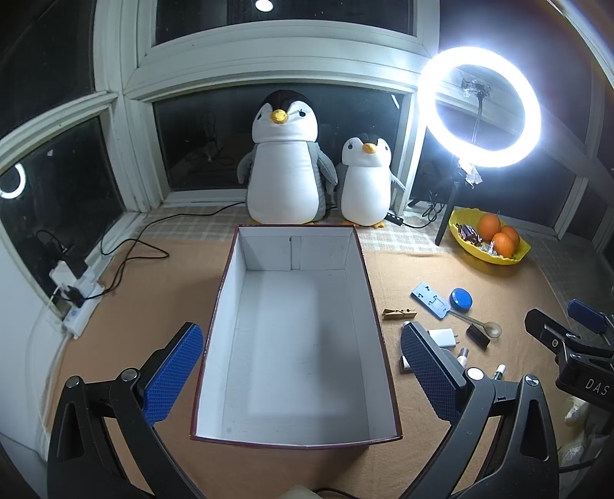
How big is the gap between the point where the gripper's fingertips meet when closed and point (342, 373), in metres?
0.21

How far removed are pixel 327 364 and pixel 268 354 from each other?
3.27 inches

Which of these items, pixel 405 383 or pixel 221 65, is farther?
pixel 221 65

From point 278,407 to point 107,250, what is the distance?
534 mm

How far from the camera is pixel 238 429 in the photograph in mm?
227

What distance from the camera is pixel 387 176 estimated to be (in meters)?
0.47

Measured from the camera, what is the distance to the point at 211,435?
0.18m

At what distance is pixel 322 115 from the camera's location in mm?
481

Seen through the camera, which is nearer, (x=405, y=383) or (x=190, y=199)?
(x=405, y=383)

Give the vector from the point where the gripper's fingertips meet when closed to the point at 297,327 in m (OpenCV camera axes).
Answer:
(-0.009, 0.074, 0.216)

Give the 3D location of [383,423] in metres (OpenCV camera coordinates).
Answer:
(0.084, 0.174, 0.189)

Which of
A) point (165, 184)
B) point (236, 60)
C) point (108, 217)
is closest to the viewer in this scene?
point (236, 60)

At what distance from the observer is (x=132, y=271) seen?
1.362 ft

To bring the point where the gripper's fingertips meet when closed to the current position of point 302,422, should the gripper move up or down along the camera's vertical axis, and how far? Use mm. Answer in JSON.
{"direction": "down", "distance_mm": 173}

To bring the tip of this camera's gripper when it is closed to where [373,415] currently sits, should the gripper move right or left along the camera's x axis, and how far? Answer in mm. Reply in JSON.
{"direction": "right", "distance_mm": 84}

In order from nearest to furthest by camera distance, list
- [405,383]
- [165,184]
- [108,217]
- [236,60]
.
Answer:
[405,383]
[236,60]
[108,217]
[165,184]

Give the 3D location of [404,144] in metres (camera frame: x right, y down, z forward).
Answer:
(0.241, -0.262, 0.478)

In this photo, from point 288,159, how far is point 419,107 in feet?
0.97

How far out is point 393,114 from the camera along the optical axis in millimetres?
462

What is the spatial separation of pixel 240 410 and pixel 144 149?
646 mm

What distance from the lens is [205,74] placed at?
35.7cm

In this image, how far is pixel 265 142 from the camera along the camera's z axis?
423mm

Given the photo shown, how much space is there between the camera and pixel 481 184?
54.9 centimetres

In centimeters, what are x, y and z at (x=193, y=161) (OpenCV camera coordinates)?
(-30.5, -26.4, 57.1)

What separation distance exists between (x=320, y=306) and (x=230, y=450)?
259 millimetres

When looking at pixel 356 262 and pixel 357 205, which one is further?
pixel 357 205

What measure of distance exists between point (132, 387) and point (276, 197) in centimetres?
44.4
